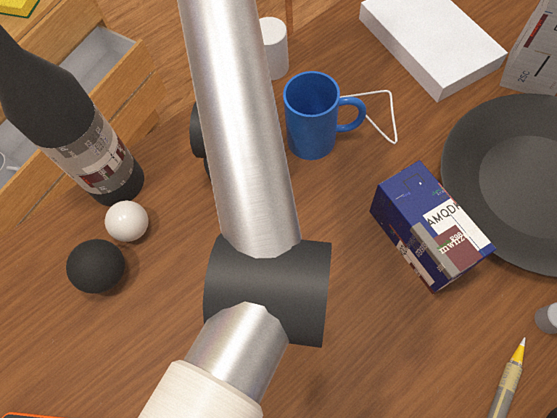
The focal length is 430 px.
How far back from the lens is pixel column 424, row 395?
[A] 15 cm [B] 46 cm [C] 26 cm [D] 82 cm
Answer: B
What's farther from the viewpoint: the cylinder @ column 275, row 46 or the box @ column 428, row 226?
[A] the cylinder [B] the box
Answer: A
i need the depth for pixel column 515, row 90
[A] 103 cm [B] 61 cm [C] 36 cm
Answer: B
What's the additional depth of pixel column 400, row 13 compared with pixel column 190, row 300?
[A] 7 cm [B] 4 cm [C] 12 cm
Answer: C
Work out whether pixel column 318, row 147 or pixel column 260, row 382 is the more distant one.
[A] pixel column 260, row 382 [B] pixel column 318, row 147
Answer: B
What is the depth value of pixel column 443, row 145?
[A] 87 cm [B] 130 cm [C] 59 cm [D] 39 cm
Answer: C
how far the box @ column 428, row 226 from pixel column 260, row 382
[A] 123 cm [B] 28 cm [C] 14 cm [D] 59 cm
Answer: B
